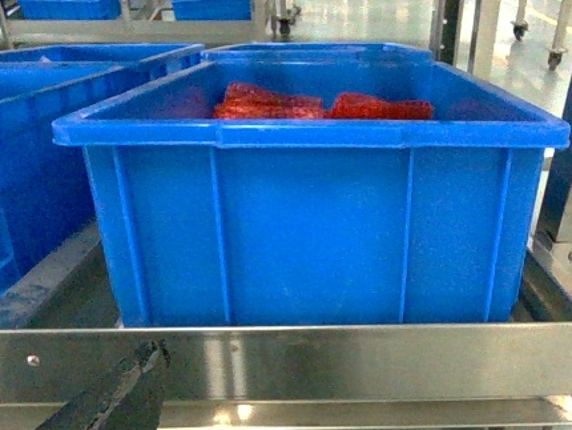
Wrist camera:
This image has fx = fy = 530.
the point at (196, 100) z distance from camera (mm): 688
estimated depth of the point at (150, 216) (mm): 395
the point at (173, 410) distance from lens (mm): 435
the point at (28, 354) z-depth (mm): 417
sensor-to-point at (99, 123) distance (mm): 373
